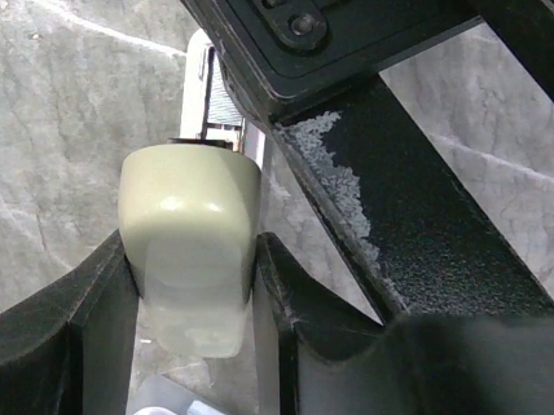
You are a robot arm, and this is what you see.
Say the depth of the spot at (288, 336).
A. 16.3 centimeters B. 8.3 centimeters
B
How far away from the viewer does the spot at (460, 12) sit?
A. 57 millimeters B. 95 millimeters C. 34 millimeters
B
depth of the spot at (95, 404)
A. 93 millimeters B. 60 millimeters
A
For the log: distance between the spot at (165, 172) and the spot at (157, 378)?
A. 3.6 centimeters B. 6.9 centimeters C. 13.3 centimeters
C
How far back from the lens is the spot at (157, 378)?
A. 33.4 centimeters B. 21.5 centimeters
B
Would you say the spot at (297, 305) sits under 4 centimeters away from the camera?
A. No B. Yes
A
